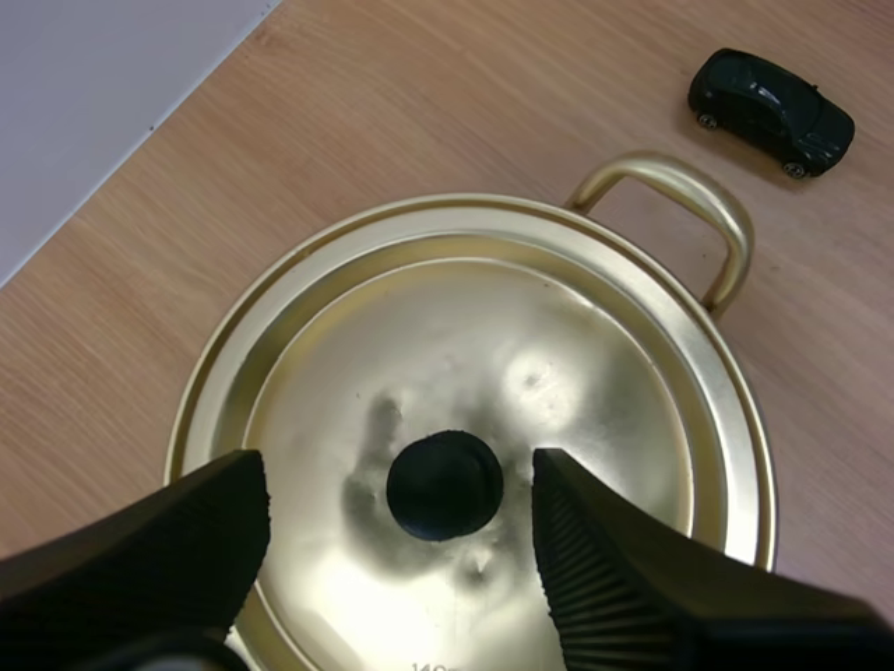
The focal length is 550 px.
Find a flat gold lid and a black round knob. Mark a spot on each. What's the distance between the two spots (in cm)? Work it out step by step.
Flat gold lid: at (559, 379), depth ≈ 15.5 cm
Black round knob: at (446, 482), depth ≈ 13.1 cm
Offset across the image ≈ 3.9 cm
Depth offset = 15.5 − 13.1 = 2.4 cm
Distance = √(offset across the image² + depth offset²) = √(3.9² + 2.4²) = 4.6 cm
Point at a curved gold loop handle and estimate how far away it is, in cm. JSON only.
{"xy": [671, 189], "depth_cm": 14.5}
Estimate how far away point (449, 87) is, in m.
0.259
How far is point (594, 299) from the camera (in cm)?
15.9
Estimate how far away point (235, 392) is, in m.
0.153
